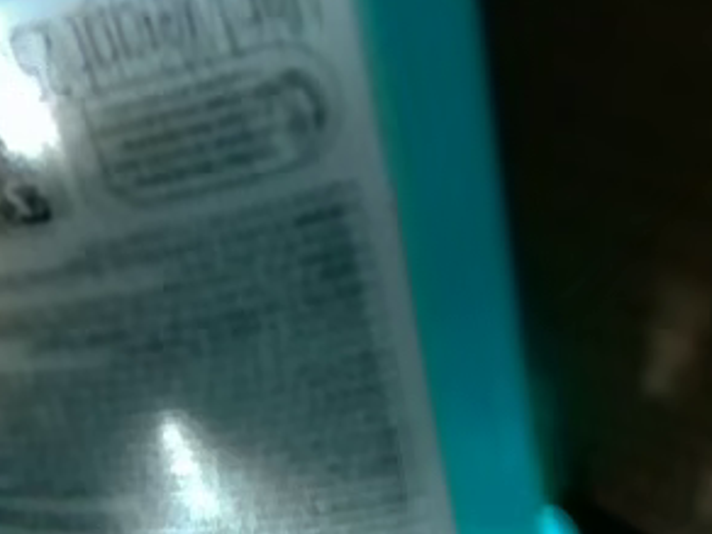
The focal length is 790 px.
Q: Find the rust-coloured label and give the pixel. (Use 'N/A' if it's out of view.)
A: N/A
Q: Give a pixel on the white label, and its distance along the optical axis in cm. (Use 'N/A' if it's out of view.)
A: [120, 279], 6.0cm
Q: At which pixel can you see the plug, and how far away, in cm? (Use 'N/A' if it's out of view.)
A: N/A
